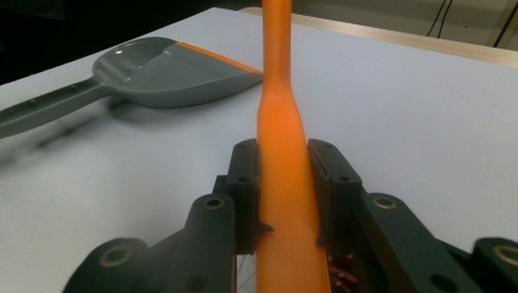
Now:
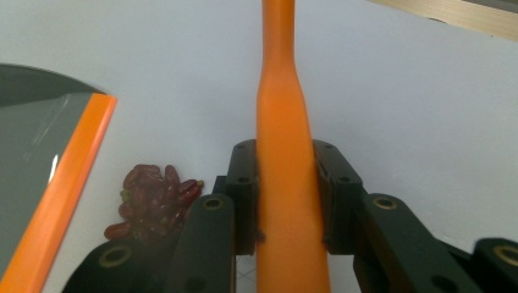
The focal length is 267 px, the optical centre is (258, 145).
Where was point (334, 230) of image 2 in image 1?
on the gripper
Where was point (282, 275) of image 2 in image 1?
moved
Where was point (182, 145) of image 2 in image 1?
hidden
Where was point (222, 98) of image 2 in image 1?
[374, 147]
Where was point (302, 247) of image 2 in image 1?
moved
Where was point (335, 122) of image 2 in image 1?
[514, 181]
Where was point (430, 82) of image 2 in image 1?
out of view
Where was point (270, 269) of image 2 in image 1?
on the gripper
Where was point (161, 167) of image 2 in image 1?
hidden
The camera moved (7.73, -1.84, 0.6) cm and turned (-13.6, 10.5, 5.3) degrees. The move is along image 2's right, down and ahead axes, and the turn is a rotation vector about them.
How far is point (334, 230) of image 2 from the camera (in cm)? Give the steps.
In image 1: it moves with the camera, so can't triangulate
Estimated depth ~ 7.7 cm
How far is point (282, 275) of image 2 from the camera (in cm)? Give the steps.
In image 1: it moved, so can't triangulate
Estimated depth ~ 7.3 cm
